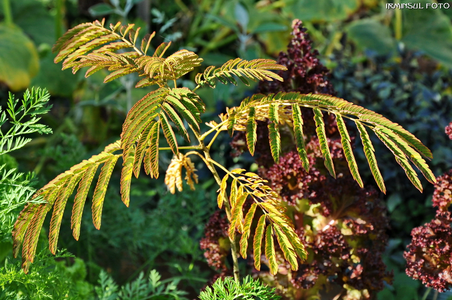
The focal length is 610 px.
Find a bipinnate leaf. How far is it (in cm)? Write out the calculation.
Position in the image: (59, 201)
Edge pixels: (14, 255), (117, 141)
Size in pixels = √((117 − 14)² + (255 − 141)²) = 154 px
Physical size ≈ 12.3 cm
Depth = focal length × physical size / size in pixels = 610 × 12.3 / 154 = 48.7 cm
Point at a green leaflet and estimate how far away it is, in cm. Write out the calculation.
Position in the image: (81, 199)
Edge pixels: (74, 238), (91, 163)
Size in pixels = √((91 − 74)² + (238 − 163)²) = 77 px
Physical size ≈ 5.9 cm
Depth = focal length × physical size / size in pixels = 610 × 5.9 / 77 = 46.7 cm
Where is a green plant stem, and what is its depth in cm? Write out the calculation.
Position in the image: (225, 204)
Edge pixels: (190, 126), (239, 281)
Size in pixels = √((239 − 190)² + (281 − 126)²) = 163 px
Physical size ≈ 14.1 cm
Depth = focal length × physical size / size in pixels = 610 × 14.1 / 163 = 52.8 cm
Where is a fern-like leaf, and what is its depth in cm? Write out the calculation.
Position in the image: (241, 72)
Edge pixels: (198, 77), (285, 67)
Size in pixels = √((285 − 198)² + (77 − 67)²) = 88 px
Physical size ≈ 7.2 cm
Depth = focal length × physical size / size in pixels = 610 × 7.2 / 88 = 49.9 cm
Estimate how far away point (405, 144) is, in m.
0.454
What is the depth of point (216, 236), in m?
0.615
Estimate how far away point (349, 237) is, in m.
0.599
